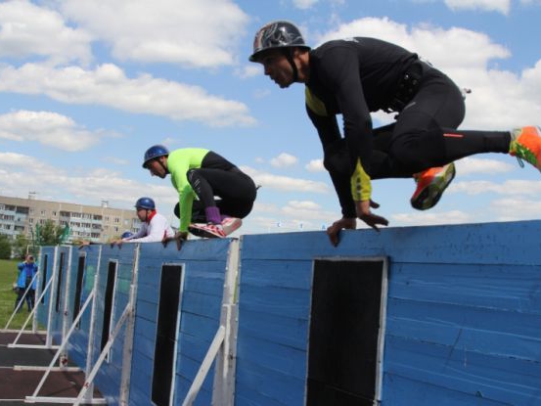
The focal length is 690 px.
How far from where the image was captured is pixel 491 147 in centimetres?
309

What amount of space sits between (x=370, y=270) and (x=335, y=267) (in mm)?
333

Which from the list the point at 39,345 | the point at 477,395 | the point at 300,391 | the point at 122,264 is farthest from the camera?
the point at 39,345

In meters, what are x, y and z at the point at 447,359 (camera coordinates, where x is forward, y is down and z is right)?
(2.61, 0.60, 0.67)

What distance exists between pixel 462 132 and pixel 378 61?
58 cm

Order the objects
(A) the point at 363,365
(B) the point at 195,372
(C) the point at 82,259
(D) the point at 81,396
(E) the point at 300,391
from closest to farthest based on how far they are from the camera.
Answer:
(A) the point at 363,365
(E) the point at 300,391
(B) the point at 195,372
(D) the point at 81,396
(C) the point at 82,259

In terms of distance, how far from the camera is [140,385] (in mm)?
7167

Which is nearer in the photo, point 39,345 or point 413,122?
point 413,122

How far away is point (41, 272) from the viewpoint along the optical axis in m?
17.9

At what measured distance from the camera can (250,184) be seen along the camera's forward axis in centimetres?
661

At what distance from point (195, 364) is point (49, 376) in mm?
6948

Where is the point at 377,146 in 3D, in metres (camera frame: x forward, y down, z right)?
(3.61, -0.30, 0.56)

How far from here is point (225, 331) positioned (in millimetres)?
4832

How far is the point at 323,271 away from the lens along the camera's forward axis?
3603 millimetres

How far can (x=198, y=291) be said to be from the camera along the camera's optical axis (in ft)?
18.9

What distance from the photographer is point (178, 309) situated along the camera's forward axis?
6150mm

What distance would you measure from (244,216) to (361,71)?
3631mm

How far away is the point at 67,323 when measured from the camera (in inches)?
513

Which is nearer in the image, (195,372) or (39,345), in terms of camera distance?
(195,372)

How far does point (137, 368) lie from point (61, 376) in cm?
502

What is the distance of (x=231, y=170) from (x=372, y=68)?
3.29m

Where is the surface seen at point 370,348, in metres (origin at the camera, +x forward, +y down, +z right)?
(3.09, 0.66, 0.45)

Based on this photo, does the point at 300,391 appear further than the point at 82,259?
No
